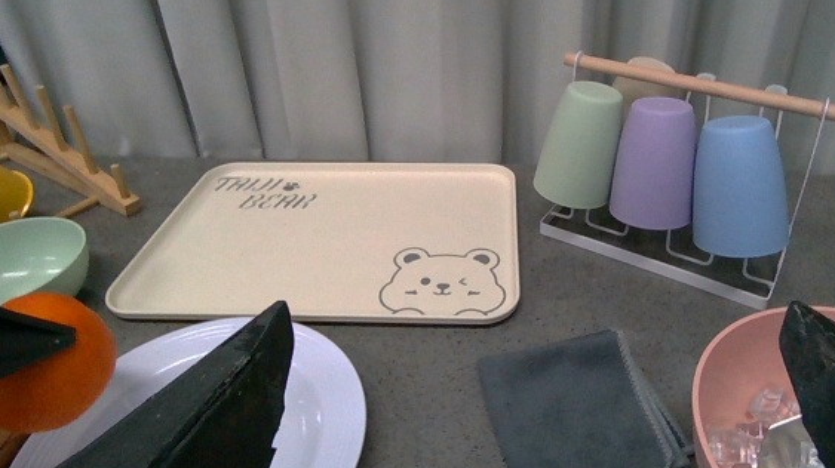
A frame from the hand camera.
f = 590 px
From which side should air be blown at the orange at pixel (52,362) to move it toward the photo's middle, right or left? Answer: left
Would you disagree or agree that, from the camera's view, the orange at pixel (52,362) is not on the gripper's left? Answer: disagree
